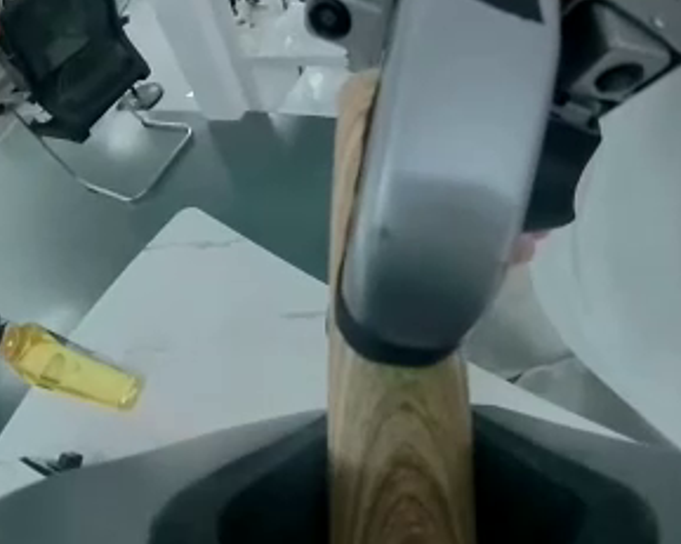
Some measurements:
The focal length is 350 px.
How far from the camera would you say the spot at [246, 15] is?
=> About 2783 mm.
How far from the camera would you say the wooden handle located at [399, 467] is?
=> About 76 mm.
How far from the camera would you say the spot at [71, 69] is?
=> About 1096 mm.
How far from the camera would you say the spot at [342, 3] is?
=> About 102 mm.
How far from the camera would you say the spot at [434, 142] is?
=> About 47 mm.
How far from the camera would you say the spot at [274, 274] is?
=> About 416 mm.
